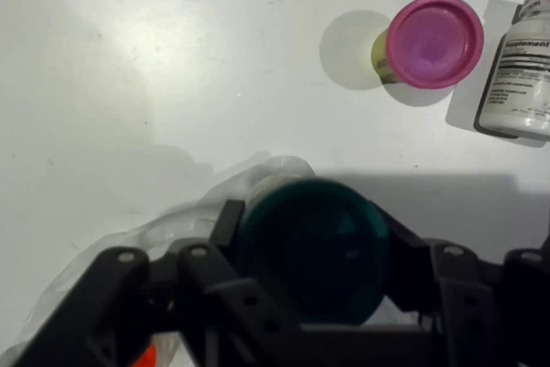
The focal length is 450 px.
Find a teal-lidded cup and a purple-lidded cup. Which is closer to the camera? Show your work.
Teal-lidded cup: pixel (314, 240), depth ≈ 15.1 cm
Purple-lidded cup: pixel (433, 37), depth ≈ 24.9 cm
Compare the depths: 15.1 < 24.9
Closer to the camera: teal-lidded cup
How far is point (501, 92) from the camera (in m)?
0.271
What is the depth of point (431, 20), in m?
0.249
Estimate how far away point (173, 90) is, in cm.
30.9
